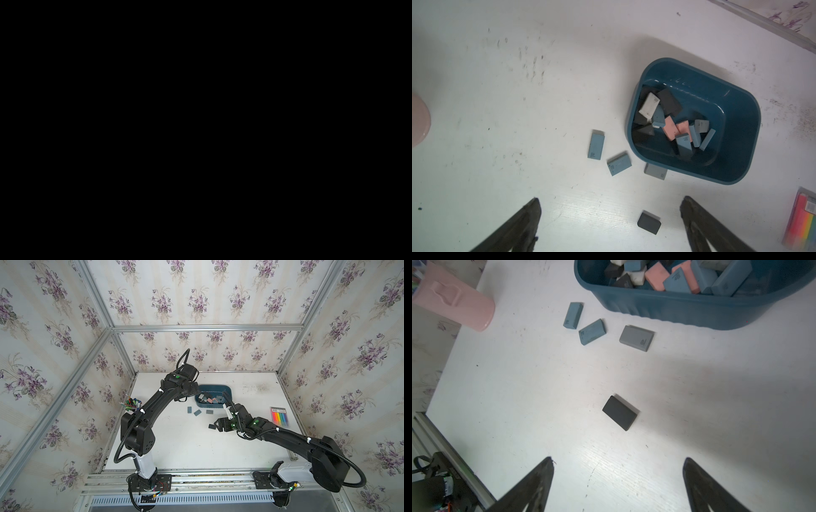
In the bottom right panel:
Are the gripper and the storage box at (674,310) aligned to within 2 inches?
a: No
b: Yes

a: No

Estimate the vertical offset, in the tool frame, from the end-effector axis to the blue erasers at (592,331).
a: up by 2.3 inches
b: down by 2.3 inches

a: up by 2.3 inches

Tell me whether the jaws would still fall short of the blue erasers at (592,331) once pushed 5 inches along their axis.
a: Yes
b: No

a: Yes

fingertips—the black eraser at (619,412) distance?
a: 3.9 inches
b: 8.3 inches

a: 3.9 inches

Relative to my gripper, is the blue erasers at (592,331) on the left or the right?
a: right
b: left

b: left

